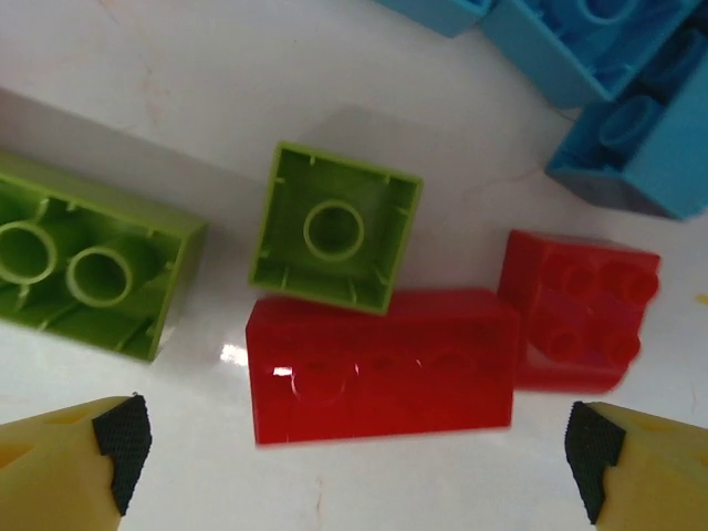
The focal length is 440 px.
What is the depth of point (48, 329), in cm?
9.5
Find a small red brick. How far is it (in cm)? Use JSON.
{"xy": [581, 326], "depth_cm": 10.7}
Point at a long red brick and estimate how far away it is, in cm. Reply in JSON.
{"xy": [382, 365], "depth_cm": 9.9}
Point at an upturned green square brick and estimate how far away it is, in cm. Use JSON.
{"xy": [335, 226], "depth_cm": 10.4}
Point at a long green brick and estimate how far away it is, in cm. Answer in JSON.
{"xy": [89, 271], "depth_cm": 9.5}
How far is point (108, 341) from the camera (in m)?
0.099
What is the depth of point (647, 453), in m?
0.070
